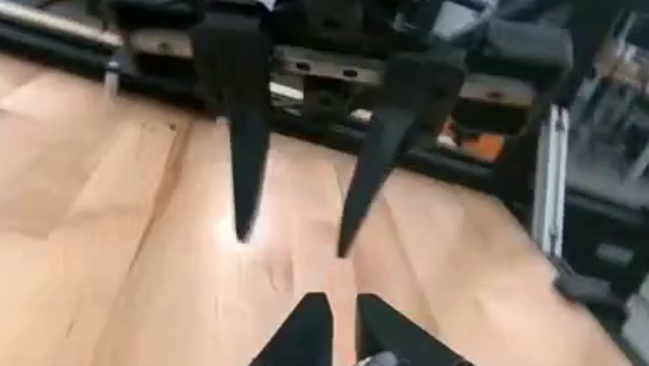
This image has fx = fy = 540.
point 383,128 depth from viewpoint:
8.1 in.
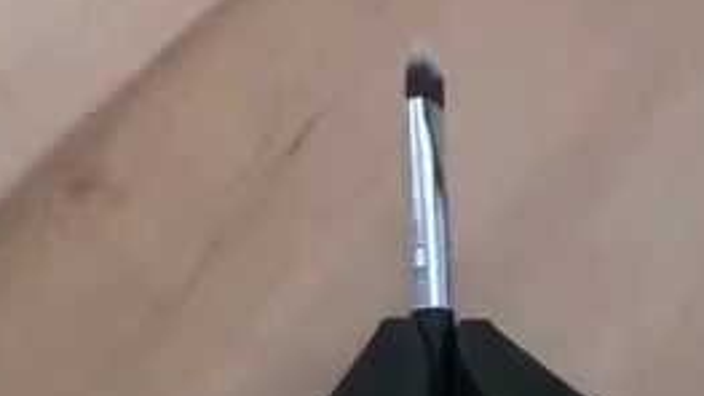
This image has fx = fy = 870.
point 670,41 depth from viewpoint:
6.3 in.
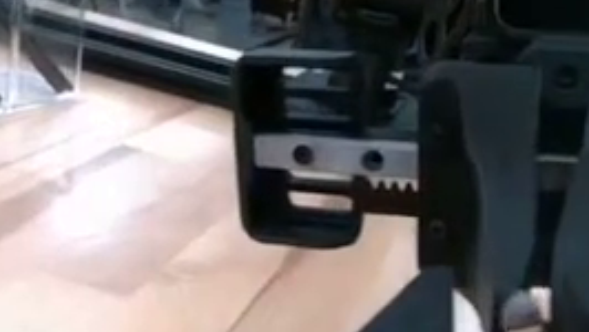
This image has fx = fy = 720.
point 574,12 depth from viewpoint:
7.6 in.
